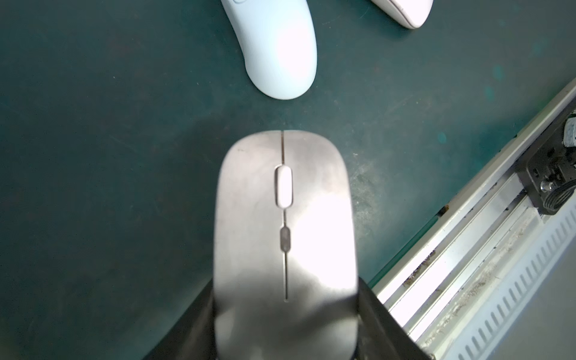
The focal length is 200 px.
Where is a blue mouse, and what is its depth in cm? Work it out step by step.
Location: (277, 46)
Endpoints: (243, 54), (314, 29)
Size in pixels = sqrt((314 - 243)**2 + (54 - 29)**2) = 75 px
Physical size ~ 5.4 cm
Distance = focal length * physical size / size in pixels = 200 * 5.4 / 75 = 14.4 cm
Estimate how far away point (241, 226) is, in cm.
7.8
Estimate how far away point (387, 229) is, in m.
0.183
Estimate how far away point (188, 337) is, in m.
0.065
